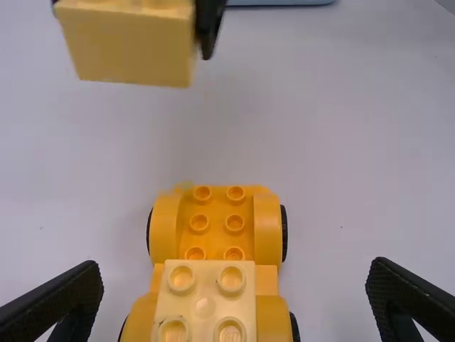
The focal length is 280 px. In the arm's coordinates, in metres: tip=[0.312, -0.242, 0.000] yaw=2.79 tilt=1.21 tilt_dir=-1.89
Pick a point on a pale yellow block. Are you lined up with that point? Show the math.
Pale yellow block: pixel (207, 303)
Where the gripper would land if it went straight down: (234, 274)
Gap right in the image ≈ -0.009 m
Gap up in the image ≈ -0.010 m
Image right, in the arm's axes = (cos(yaw), sin(yaw)) = (cos(2.79), sin(2.79)) = (-0.939, 0.344)
Image up, in the arm's axes = (-sin(yaw), cos(yaw)) = (-0.344, -0.939)
Move = gap right × image right + gap up × image up = -0.009 × (-0.939, 0.344) + (-0.010) × (-0.344, -0.939) = (0.012, 0.006) m
Target = tip + move = (0.312, -0.242) + (0.012, 0.006) = (0.324, -0.236) m
Length of the move = √(0.012² + 0.006²) = 0.013 m
Lined up (within 0.02 m)? 0.013 < 0.02, so yes
